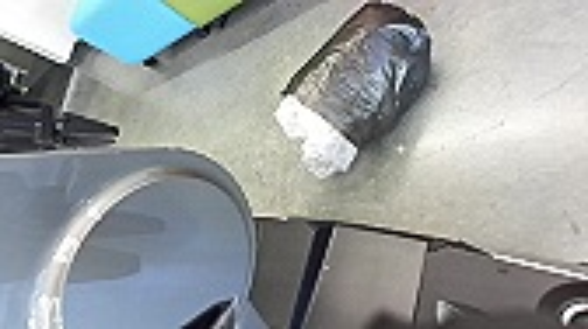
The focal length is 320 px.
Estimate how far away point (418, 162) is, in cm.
76.2
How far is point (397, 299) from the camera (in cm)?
48.0
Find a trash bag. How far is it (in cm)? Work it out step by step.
Position in the image: (355, 89)
Opposite edges: (320, 50), (394, 124)
Size in pixels = √((394 − 320)² + (124 − 50)²) = 105 px
Real size ≈ 24.6 cm
Depth = focal length × real size / size in pixels = 320 × 24.6 / 105 = 75.0 cm
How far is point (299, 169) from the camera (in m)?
0.973
